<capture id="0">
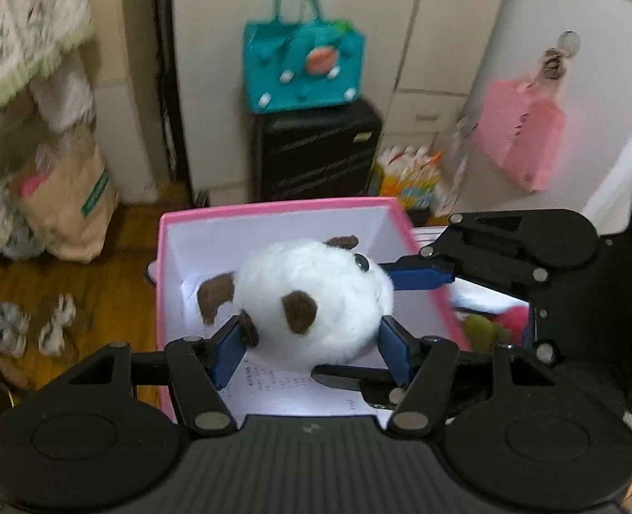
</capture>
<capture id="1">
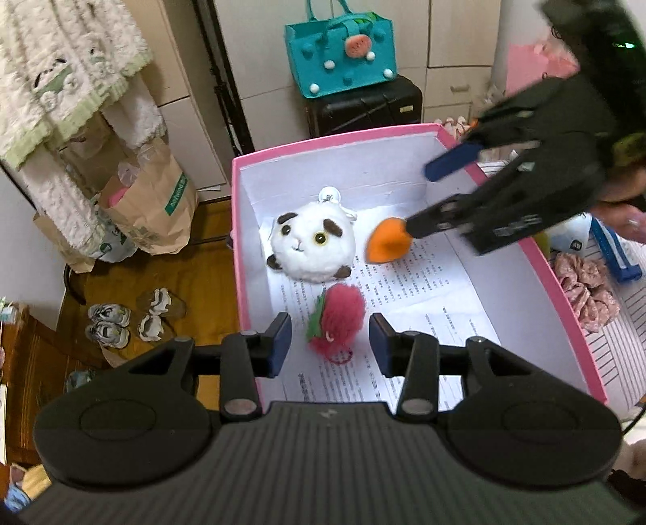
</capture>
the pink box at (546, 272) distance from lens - 17.0 cm
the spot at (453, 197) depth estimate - 16.8 cm
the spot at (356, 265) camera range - 31.1 cm
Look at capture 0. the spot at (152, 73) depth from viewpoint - 95.1 cm
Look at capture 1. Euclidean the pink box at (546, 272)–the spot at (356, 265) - 18.7 cm
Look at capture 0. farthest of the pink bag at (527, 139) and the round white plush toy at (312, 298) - the pink bag
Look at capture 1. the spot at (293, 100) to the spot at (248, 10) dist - 36.7 cm
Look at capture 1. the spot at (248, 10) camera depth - 65.7 cm
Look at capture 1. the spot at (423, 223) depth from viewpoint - 19.4 cm
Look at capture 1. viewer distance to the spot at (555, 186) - 10.2 cm
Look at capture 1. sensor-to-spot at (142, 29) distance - 64.7 cm
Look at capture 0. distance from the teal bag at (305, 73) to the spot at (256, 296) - 75.5 cm
